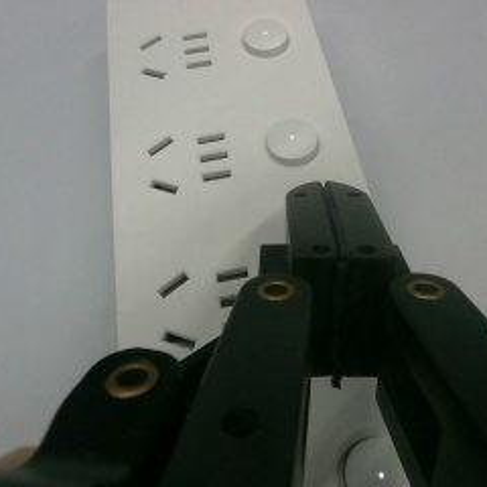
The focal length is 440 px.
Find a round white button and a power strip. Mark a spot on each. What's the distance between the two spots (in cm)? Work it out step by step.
Round white button: at (293, 141), depth ≈ 12.5 cm
Power strip: at (167, 122), depth ≈ 13.1 cm
Difference in the image plane ≈ 3.8 cm
Depth difference = 13.1 − 12.5 = 0.6 cm
Total distance = √(difference in the image plane² + depth difference²) = √(3.8² + 0.6²) = 3.8 cm
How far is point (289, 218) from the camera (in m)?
0.09
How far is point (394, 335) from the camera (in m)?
0.07
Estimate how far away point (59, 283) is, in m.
0.14
